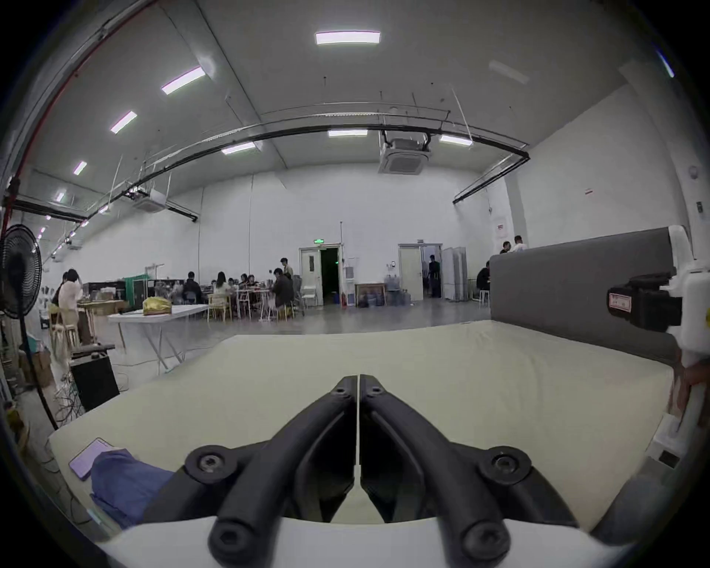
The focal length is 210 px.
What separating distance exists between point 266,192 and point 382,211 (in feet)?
14.617

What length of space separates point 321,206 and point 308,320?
4.446m

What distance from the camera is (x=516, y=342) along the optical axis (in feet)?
2.839

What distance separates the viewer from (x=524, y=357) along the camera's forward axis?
2.229ft

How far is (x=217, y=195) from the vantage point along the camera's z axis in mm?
6990

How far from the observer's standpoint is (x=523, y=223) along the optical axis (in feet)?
20.148

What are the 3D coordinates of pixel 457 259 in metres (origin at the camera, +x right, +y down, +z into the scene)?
(3.373, -0.825, 6.378)

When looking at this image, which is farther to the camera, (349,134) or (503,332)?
(349,134)

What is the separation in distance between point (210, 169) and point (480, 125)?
9.243m

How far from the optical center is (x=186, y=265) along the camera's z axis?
6945 millimetres

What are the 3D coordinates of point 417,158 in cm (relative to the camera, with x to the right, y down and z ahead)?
(128.6, -262.0, 375.6)

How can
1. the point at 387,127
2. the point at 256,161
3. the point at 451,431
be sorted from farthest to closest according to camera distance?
the point at 256,161, the point at 387,127, the point at 451,431

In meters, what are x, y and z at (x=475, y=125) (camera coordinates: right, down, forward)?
(3.481, -4.614, 4.277)

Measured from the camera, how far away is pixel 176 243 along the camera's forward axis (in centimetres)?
691.4

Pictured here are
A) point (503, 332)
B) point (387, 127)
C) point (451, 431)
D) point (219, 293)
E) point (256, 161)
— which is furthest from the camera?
point (256, 161)

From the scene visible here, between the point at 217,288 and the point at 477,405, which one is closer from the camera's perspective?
the point at 477,405

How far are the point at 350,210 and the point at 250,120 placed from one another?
448.0 centimetres

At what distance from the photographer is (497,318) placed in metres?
1.354

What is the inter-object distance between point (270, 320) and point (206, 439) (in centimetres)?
472.4

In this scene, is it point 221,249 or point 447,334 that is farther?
point 221,249

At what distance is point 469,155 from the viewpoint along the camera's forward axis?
244.95 inches

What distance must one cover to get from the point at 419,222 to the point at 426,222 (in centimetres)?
25.3

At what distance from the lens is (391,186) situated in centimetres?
727.2
